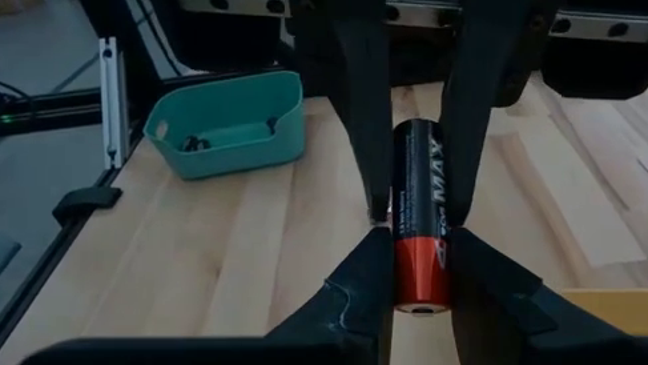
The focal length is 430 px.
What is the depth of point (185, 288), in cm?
33.1
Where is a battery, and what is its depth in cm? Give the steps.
Pixel: (418, 191)
Endpoints: (415, 119), (422, 313)
Apparent size = √((422 − 415)² + (313 − 119)²) = 194 px
Real size ≈ 5.0 cm
Depth = focal length × real size ÷ apparent size = 430 × 5.0 ÷ 194 = 11.1 cm
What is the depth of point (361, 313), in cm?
6.4
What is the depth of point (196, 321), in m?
0.306
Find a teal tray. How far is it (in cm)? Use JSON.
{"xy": [220, 111], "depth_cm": 48.8}
